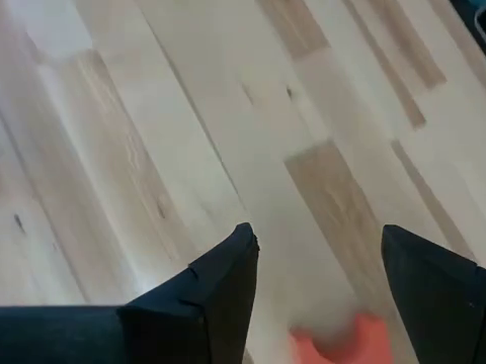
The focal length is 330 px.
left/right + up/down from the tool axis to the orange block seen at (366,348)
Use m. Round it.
0.04 m to the right, 0.12 m down.
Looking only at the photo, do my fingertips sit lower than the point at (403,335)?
No.
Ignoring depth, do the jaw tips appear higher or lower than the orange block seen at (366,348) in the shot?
Higher.
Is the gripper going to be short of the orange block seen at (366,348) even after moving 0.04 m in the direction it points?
Yes.
